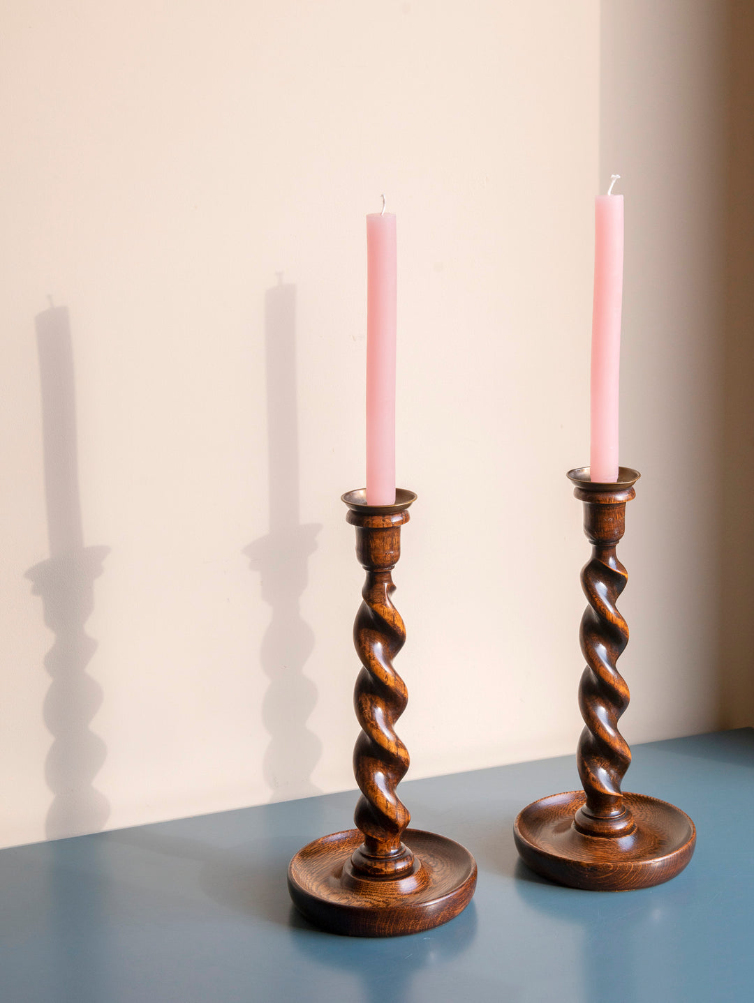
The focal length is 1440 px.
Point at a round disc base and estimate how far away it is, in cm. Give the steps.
Location: (380, 895)
Edge pixels: (288, 888), (475, 885)
Span in the image = √((475 − 288)² + (888 − 885)²) = 187 px
Real span ≈ 12.7 cm
Depth = focal length × real span / span in the image = 1440 × 12.7 / 187 = 97.8 cm
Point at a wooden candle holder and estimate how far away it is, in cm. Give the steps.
Location: (382, 838)
Edge pixels: (364, 492), (382, 934)
Span in the image = √((382 − 364)² + (934 − 492)²) = 442 px
Real span ≈ 30.1 cm
Depth = focal length × real span / span in the image = 1440 × 30.1 / 442 = 98.1 cm
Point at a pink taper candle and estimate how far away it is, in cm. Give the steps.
Location: (607, 334)
Edge pixels: (604, 478), (614, 174)
Span in the image = √((614 − 604)² + (478 − 174)²) = 304 px
Real span ≈ 21.6 cm
Depth = focal length × real span / span in the image = 1440 × 21.6 / 304 = 102.3 cm
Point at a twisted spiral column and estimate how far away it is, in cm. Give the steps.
Location: (380, 701)
Edge pixels: (377, 515), (382, 876)
Span in the image = √((382 − 377)² + (876 − 515)²) = 361 px
Real span ≈ 24.5 cm
Depth = focal length × real span / span in the image = 1440 × 24.5 / 361 = 97.7 cm
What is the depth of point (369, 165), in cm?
113.5
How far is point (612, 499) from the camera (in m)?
1.009
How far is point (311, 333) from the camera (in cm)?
113.7
